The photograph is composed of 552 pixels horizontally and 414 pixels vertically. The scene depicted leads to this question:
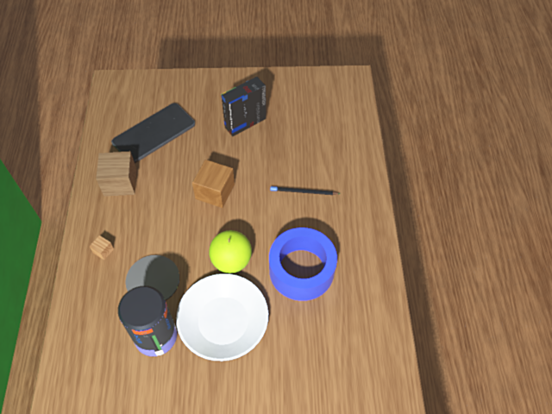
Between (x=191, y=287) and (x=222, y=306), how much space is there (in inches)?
2.33

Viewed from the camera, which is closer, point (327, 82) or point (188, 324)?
point (188, 324)

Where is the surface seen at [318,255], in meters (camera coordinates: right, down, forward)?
(0.072, 0.082, 0.979)

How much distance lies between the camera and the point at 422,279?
64.89 inches

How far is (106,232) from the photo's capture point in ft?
3.30

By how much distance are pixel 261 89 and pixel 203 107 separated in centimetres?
15.1

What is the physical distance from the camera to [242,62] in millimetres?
2095

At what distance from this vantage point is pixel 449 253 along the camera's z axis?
1.69 meters

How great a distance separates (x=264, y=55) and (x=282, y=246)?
52.16 inches

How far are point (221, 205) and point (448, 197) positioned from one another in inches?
39.01

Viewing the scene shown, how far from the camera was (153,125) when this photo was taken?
1122 millimetres

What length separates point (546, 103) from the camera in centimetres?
200.0

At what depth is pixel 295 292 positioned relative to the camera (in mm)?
919

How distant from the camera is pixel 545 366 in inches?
59.81

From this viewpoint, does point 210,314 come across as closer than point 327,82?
Yes

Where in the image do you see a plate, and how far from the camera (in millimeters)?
(222,317), 922 millimeters

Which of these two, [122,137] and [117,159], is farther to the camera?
[122,137]

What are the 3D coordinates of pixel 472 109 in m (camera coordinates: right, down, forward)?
(0.666, -0.329, 1.982)
